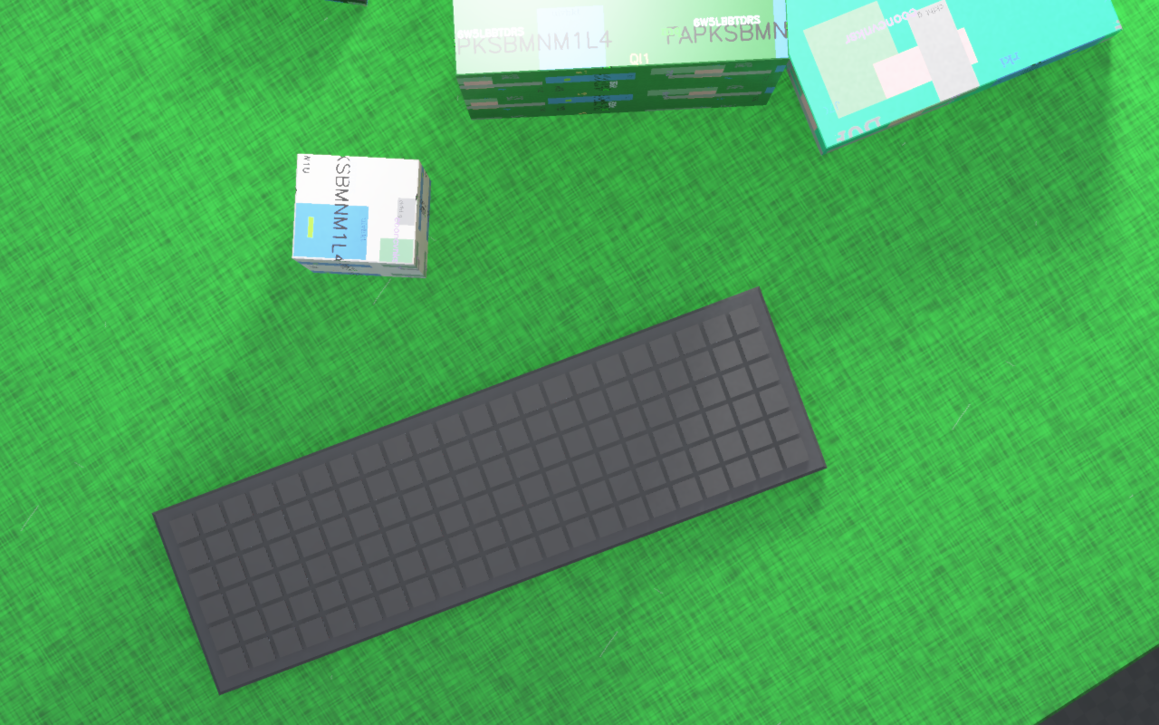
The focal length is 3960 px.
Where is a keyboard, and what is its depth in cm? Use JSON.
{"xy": [489, 490], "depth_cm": 264.4}
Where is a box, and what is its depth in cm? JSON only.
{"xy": [361, 216], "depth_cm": 247.0}
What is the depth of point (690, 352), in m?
2.643
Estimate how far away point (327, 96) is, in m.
2.665
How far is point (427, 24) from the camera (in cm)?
266.6
